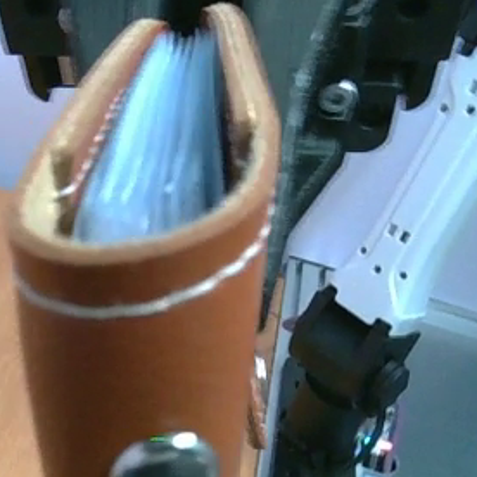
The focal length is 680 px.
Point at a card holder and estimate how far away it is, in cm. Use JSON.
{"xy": [140, 277], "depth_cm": 4.2}
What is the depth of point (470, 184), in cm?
44.1
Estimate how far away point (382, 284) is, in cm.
47.9
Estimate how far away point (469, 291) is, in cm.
81.8
